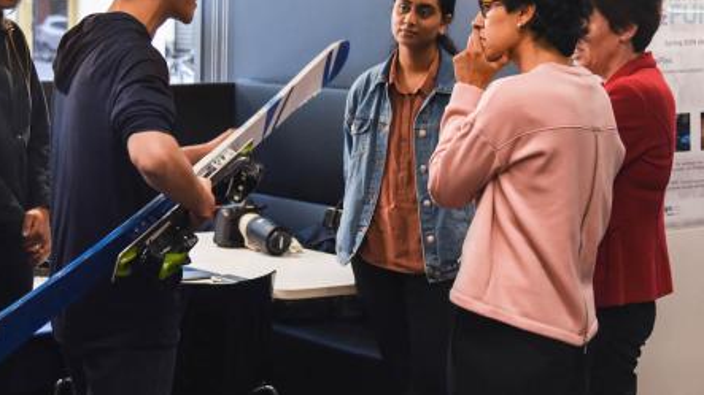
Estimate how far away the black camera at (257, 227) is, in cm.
377.3
